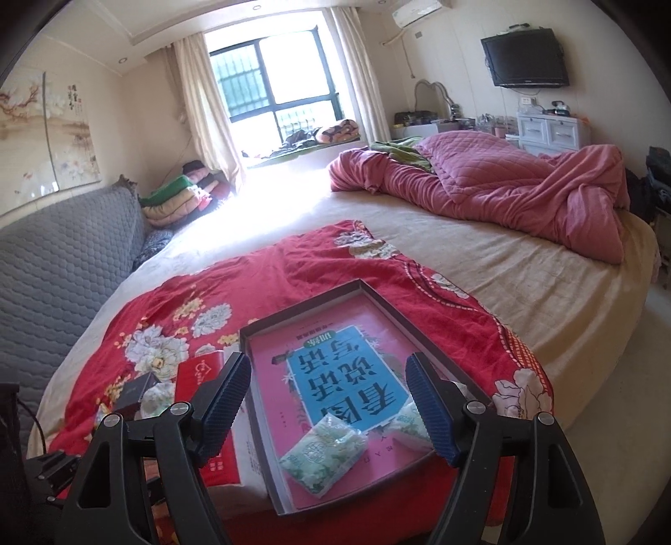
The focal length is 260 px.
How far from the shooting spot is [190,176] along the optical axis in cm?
199.2

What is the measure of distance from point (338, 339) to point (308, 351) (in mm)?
47

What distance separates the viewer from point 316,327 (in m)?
0.409

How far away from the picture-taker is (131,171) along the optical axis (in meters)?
1.795

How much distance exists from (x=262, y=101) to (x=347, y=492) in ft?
13.080

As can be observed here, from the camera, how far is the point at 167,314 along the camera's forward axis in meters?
0.593

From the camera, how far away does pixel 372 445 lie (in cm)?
22.8

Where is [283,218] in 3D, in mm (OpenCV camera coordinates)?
(-195, -284, 1030)

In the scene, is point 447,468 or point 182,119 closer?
point 447,468

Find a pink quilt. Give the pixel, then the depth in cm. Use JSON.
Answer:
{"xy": [503, 189], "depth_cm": 54.3}

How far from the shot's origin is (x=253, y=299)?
21.31 inches

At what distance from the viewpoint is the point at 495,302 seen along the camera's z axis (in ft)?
1.132

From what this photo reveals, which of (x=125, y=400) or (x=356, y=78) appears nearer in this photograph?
(x=125, y=400)

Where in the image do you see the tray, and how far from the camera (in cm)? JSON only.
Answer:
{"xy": [302, 319], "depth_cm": 42.9}

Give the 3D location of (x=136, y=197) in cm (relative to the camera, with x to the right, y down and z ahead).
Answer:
(-145.7, -67.4, 145.0)

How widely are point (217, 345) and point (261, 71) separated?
12.803 feet

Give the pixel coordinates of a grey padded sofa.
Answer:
(55, 268)

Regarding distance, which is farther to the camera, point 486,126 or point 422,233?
point 486,126

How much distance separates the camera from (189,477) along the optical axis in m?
0.044

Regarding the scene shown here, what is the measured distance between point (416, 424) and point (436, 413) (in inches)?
6.36
